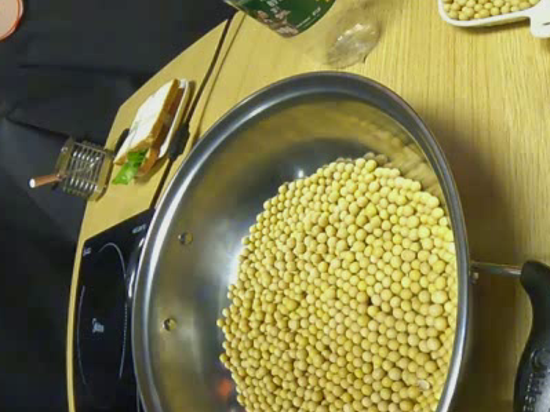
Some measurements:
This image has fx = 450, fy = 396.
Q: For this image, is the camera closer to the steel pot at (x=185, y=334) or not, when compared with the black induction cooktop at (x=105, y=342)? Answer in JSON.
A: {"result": true}
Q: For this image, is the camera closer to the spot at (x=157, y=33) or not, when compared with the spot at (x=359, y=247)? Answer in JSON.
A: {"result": false}
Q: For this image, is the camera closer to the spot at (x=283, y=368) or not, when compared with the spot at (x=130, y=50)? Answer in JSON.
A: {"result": true}
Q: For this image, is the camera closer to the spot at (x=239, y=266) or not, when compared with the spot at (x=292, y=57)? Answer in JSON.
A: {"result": true}
